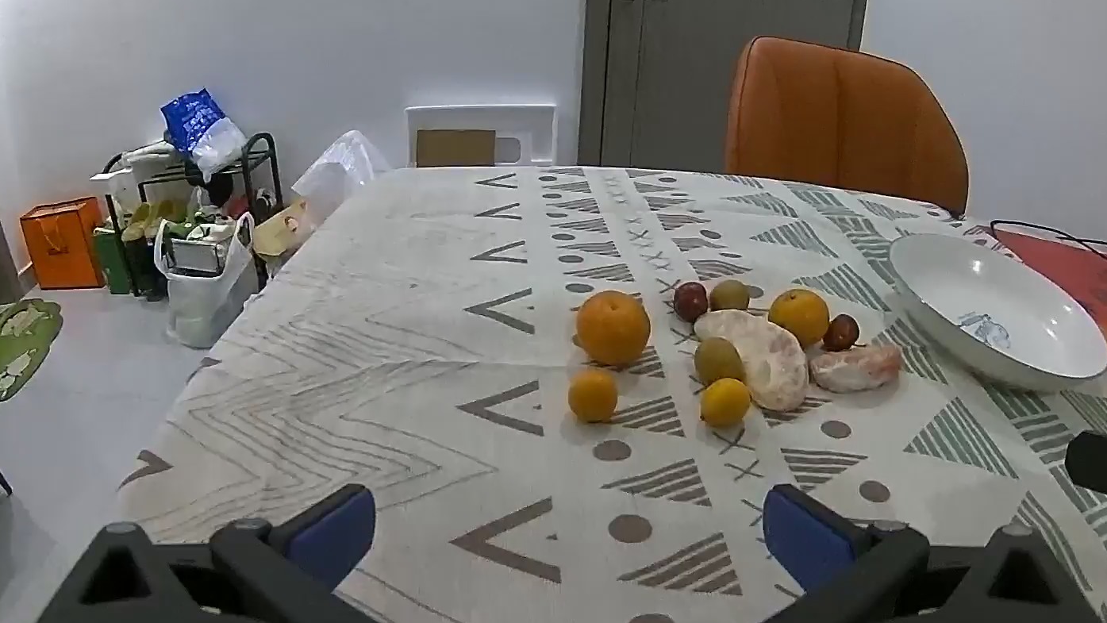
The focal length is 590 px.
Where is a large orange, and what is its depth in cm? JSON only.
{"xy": [615, 325], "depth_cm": 32.0}
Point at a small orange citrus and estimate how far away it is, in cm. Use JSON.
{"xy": [593, 390], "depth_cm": 29.2}
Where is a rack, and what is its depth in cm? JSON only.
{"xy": [258, 150], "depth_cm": 165.9}
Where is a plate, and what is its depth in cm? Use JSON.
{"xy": [998, 315], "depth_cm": 40.7}
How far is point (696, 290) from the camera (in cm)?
37.0
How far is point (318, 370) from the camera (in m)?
0.317
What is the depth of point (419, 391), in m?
0.306
